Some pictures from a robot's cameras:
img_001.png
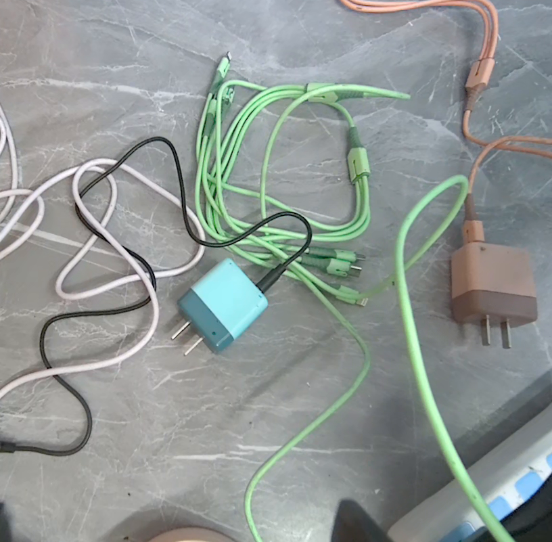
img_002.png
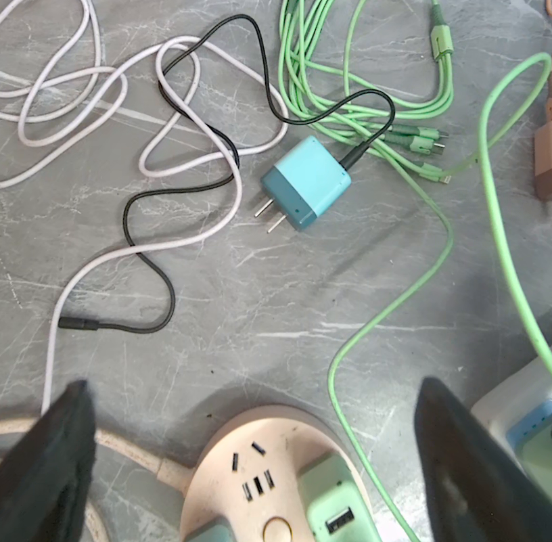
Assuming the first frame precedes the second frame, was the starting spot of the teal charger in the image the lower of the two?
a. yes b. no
a.

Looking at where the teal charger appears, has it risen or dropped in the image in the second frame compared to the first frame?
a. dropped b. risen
b.

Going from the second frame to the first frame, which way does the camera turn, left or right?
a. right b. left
a.

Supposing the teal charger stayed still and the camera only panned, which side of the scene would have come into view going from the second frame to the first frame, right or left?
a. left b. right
b.

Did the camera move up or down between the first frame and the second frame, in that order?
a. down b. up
a.

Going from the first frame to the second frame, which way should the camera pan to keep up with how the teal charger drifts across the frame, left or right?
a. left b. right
b.

